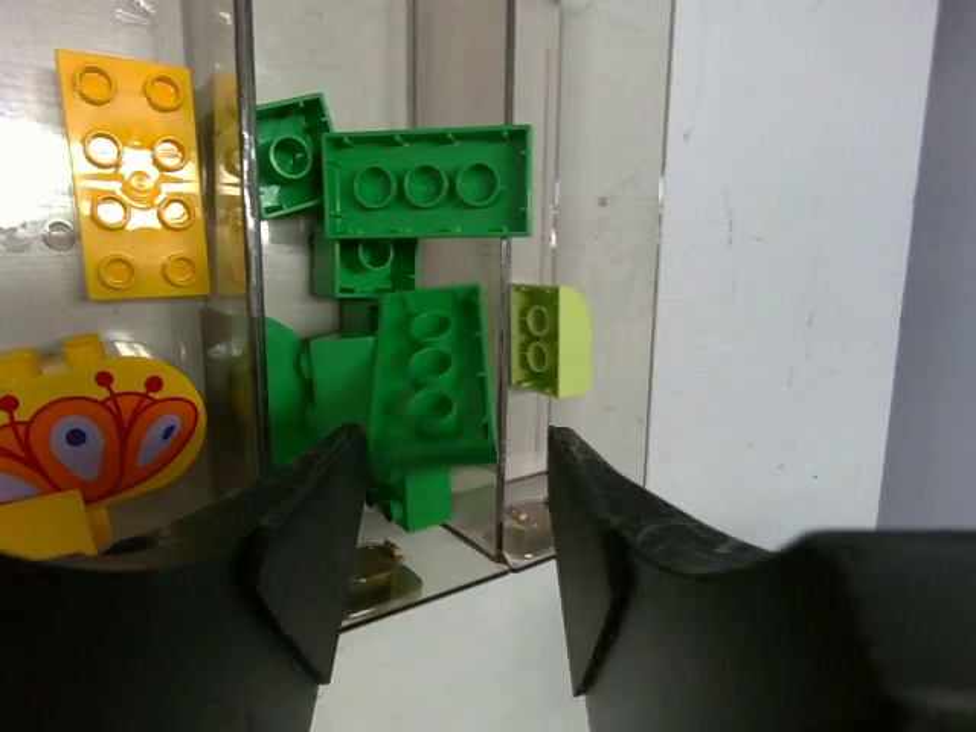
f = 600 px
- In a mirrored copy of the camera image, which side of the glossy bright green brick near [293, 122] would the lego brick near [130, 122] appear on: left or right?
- right
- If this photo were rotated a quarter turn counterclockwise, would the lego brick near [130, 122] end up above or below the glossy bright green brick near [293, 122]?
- below
